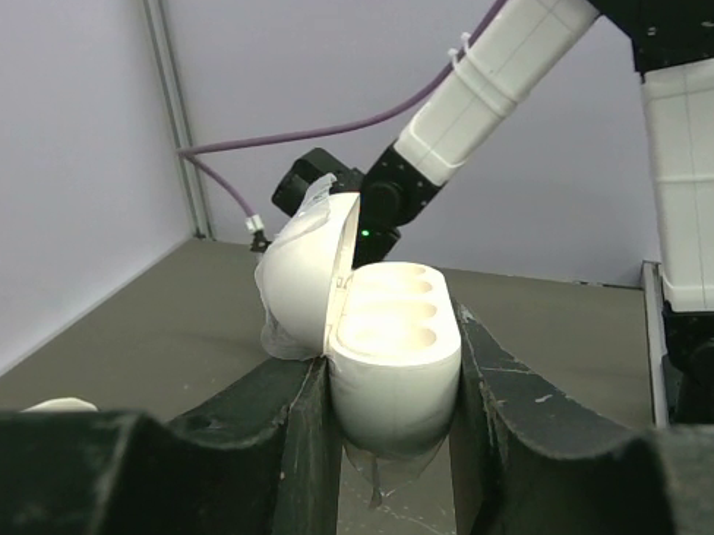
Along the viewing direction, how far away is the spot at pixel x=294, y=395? It's 89 millimeters away.
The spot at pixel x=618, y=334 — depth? Looks like 653 millimeters.
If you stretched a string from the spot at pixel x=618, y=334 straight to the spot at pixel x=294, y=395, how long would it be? Straight line: 649 millimeters.
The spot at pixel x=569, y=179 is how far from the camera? 756 millimeters.
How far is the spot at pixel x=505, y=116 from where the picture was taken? It's about 428 millimeters away.
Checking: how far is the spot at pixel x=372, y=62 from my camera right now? 782 millimeters from the camera.
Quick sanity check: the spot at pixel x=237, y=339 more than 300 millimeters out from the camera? Yes
